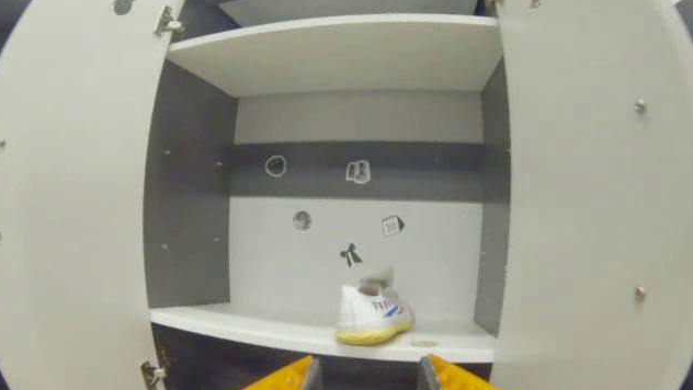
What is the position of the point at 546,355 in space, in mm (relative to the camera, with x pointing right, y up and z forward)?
(143, -128, 196)

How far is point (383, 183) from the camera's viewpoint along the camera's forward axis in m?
0.635

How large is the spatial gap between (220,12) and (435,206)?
1.975 feet

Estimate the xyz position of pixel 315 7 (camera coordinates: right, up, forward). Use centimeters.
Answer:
(-6.6, 41.8, 59.1)

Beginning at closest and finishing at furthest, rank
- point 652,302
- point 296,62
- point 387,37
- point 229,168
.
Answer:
point 652,302, point 387,37, point 296,62, point 229,168

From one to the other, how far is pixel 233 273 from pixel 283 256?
0.122 metres

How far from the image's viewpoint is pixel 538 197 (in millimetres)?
254

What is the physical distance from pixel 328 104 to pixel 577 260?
22.92 inches

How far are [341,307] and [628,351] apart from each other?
30.1cm

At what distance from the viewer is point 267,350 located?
2.055 feet

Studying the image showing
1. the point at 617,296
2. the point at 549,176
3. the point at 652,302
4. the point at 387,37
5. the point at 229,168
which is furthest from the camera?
the point at 229,168

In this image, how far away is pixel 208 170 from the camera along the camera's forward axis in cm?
61.4

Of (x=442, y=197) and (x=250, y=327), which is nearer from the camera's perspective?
(x=250, y=327)

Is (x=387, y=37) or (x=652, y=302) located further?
(x=387, y=37)

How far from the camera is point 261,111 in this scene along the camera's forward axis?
70.3cm

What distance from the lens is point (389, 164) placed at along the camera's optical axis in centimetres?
63.6

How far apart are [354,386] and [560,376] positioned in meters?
0.501

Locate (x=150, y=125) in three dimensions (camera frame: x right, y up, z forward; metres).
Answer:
(-0.287, 0.121, 0.448)

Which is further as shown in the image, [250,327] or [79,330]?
[250,327]

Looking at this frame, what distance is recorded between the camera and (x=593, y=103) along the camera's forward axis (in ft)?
0.531

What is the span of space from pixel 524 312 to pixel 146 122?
53.1 cm

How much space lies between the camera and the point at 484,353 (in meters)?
0.330

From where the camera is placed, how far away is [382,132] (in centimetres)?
64.6
